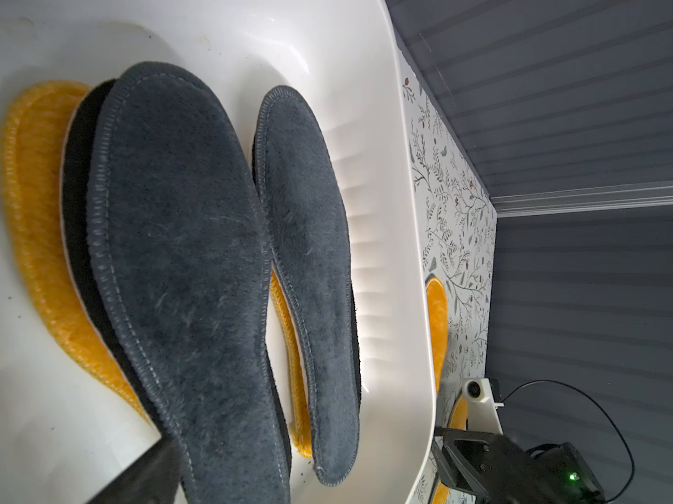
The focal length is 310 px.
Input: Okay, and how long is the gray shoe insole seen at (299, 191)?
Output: 0.258m.
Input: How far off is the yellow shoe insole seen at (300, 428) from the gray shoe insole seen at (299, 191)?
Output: 0.159m.
